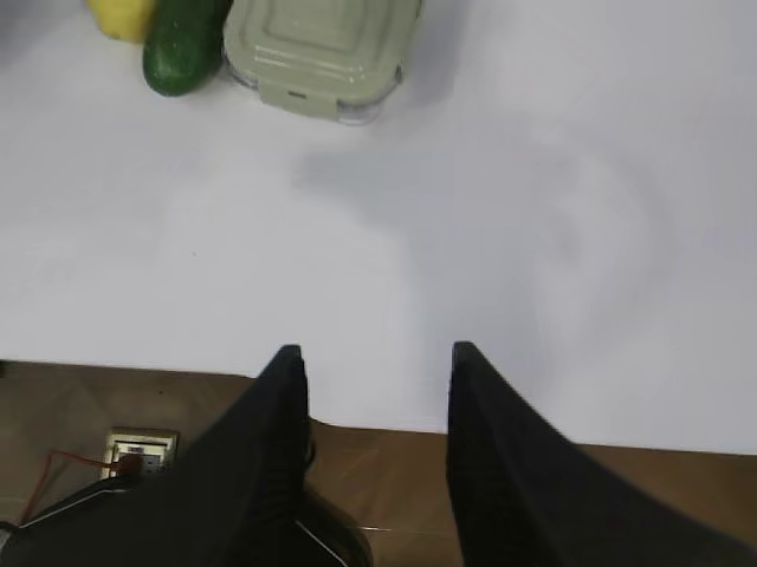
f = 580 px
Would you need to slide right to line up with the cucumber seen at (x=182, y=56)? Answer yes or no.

no

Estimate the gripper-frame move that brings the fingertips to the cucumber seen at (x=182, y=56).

11.0cm left, 4.1cm up and 27.4cm forward

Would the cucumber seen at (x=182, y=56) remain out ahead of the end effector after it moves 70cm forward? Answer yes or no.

no

